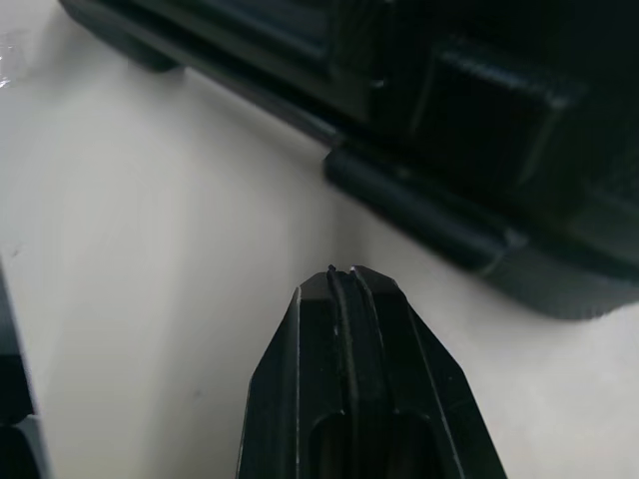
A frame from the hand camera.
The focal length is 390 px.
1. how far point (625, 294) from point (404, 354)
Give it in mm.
40 mm.
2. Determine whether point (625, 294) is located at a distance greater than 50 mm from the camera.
Yes.
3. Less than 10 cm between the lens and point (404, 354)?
Yes.
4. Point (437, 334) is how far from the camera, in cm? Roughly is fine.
7 cm.
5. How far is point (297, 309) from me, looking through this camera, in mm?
70 mm.
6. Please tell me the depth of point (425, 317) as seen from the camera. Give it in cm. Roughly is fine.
7 cm.
